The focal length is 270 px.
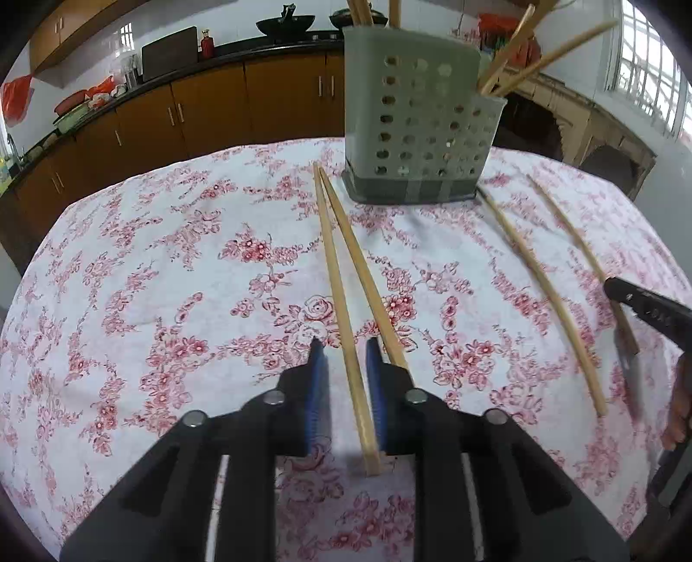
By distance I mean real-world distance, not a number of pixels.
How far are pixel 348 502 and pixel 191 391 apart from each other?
0.10 meters

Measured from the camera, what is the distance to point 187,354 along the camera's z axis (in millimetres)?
129

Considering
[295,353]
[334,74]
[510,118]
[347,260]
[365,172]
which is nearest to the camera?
[295,353]

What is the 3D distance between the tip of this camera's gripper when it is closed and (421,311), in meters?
0.05

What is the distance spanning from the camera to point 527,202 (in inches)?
9.49

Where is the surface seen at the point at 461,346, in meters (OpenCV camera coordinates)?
(0.066, 0.036, 0.137)

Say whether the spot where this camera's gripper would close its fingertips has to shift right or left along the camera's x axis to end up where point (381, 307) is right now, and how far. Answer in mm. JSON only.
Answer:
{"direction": "right", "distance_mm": 21}

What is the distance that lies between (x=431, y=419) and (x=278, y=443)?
0.05m

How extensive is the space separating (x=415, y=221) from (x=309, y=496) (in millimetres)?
197

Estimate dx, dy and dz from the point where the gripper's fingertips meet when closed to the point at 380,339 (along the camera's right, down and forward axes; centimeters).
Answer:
(1.9, -0.4, 1.0)

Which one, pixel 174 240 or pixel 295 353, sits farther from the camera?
pixel 174 240

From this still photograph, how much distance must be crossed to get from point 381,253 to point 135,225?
243 millimetres

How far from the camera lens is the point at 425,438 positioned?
0.06 meters

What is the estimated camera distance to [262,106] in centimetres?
104.3

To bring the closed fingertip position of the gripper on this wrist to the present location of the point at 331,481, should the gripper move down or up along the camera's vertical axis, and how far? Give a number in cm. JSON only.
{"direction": "down", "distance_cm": 5.4}

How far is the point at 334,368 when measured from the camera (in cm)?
13.0

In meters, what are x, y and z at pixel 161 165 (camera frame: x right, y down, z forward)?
(-1.033, -0.654, 1.121)

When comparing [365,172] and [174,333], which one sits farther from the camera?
[365,172]

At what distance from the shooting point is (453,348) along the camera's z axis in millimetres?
136

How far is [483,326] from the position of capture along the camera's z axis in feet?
0.47

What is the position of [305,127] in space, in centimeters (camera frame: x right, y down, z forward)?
(-20.2, -78.9, 118.2)

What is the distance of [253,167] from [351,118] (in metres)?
0.13

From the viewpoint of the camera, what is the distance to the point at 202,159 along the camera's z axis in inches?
11.17

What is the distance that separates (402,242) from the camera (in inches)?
7.40

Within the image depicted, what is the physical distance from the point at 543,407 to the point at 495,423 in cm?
9.0

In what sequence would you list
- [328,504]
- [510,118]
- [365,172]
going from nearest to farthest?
1. [328,504]
2. [365,172]
3. [510,118]

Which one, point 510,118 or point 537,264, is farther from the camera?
point 510,118
